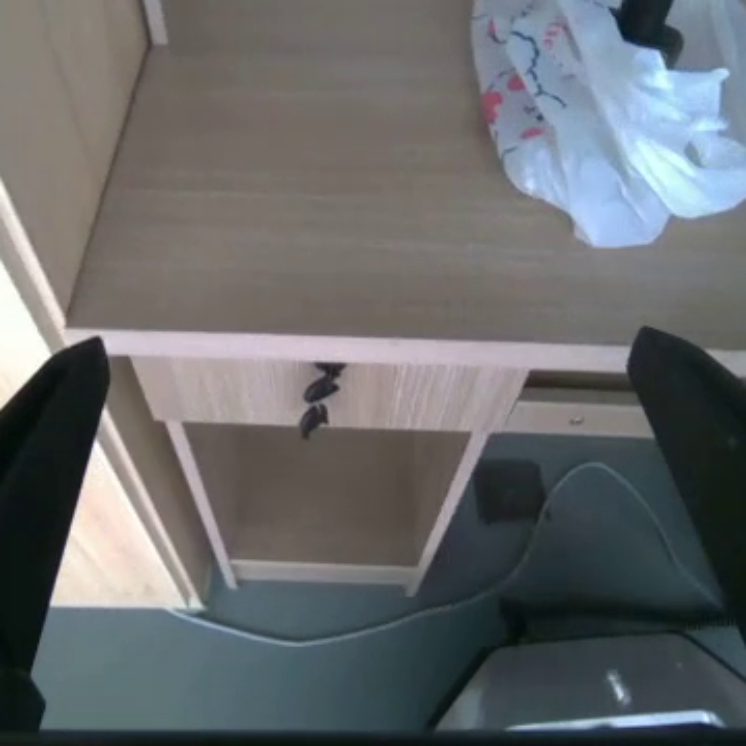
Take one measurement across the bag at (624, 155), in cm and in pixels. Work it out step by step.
Real size ≈ 13.2 cm
Edges: (624, 42), (624, 245)
Size in pixels = 245 - 42 = 203 px
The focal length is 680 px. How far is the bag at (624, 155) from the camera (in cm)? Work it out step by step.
Depth = focal length · real size / size in pixels = 680 · 13.2 / 203 = 44.2 cm
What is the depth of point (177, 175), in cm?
51.3
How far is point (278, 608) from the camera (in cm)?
102.8
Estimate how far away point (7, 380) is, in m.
0.46
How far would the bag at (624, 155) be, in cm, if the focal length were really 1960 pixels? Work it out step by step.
Depth = focal length · real size / size in pixels = 1960 · 13.2 / 203 = 127.4 cm
